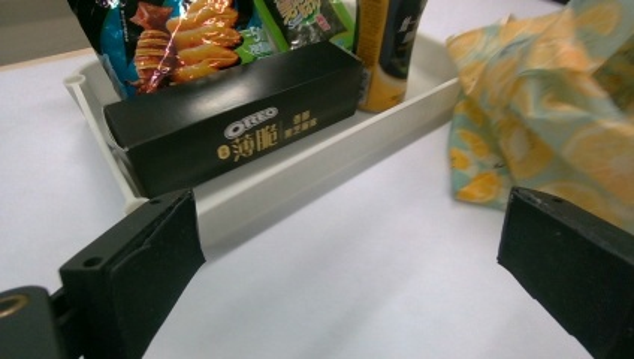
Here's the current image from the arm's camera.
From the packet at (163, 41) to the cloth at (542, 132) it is 260 mm.
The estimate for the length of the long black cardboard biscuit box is 188 mm.
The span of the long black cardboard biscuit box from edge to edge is 66 mm.
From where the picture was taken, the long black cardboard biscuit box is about 201 mm away.
